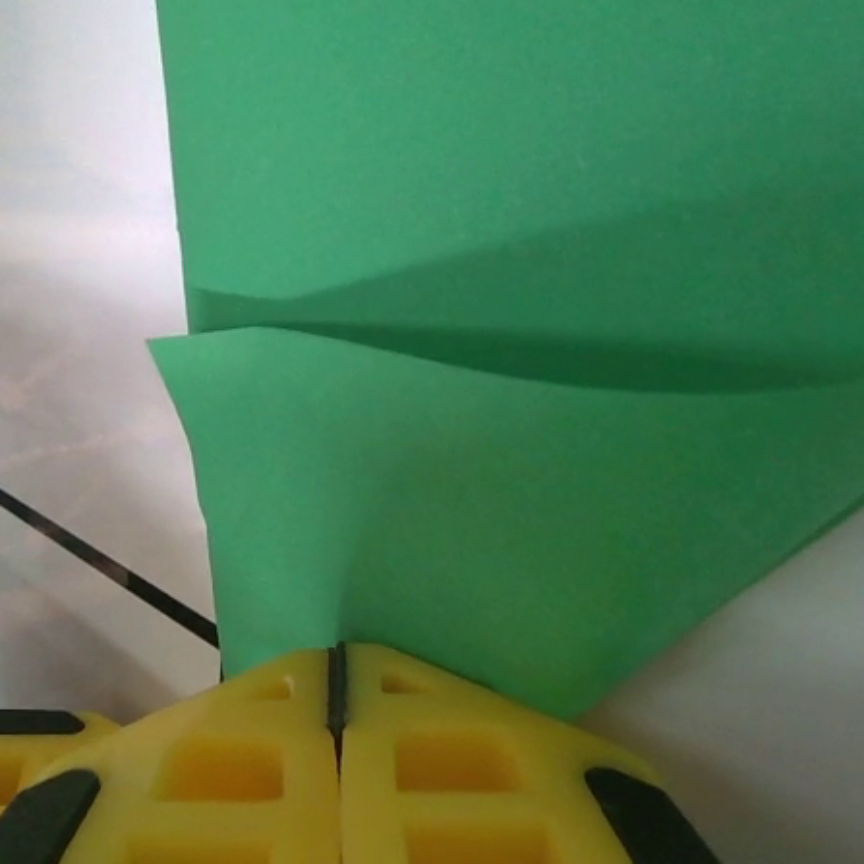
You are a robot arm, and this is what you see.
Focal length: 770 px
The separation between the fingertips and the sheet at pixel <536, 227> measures 0.06 metres.
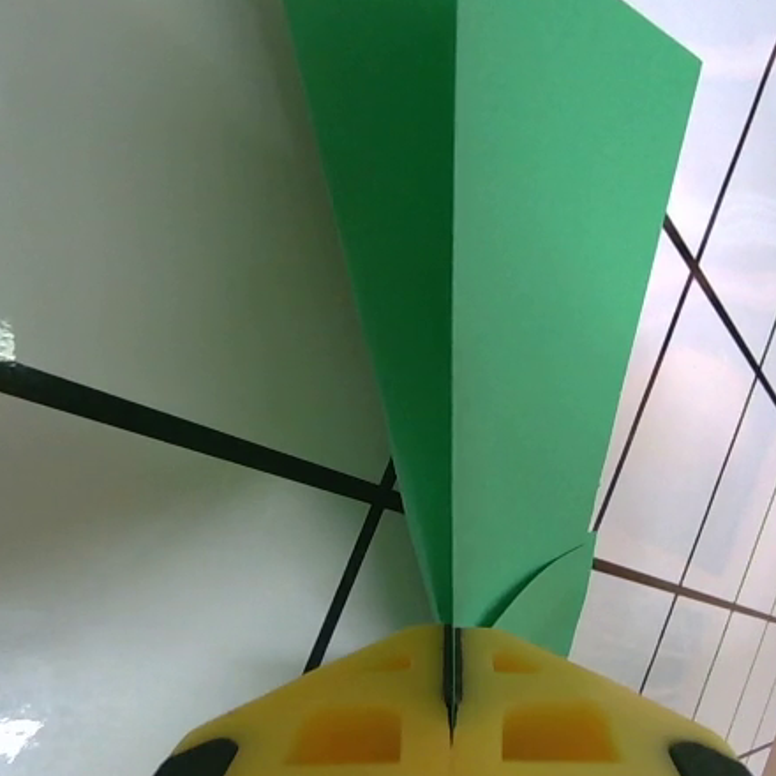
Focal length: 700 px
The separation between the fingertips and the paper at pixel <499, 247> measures 0.06 metres.
